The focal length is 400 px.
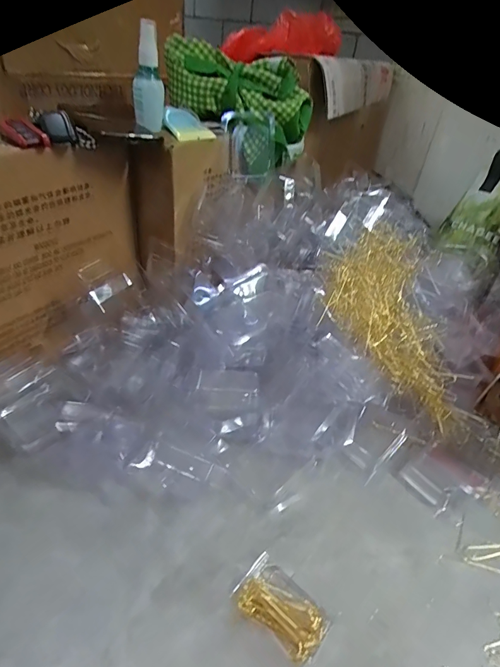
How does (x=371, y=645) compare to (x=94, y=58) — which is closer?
(x=371, y=645)

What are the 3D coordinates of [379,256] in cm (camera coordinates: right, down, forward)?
(14.8, -8.7, 45.2)

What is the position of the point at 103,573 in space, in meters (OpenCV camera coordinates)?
(-0.132, 0.216, 0.356)

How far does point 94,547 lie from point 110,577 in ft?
0.114

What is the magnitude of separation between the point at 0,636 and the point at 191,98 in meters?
0.662

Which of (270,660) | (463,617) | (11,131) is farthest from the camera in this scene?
(11,131)

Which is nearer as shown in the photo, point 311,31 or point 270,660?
point 270,660

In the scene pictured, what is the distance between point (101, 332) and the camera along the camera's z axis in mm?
544

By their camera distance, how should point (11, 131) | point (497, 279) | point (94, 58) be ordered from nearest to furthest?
point (11, 131)
point (94, 58)
point (497, 279)

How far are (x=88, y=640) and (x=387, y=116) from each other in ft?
3.368

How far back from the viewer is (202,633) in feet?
1.071

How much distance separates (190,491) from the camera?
1.391 ft

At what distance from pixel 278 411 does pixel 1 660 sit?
1.055 feet

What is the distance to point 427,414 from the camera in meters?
0.475

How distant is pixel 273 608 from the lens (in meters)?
0.337

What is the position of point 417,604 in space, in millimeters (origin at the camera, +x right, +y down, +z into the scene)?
(151, 244, 358)

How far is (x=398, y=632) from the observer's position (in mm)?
339

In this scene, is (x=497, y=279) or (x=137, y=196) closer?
(x=137, y=196)

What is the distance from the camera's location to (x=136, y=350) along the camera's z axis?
52.3cm

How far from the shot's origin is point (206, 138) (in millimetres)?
549

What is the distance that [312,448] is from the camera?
46.7 cm

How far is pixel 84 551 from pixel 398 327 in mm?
404

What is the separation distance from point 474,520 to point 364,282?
282 mm
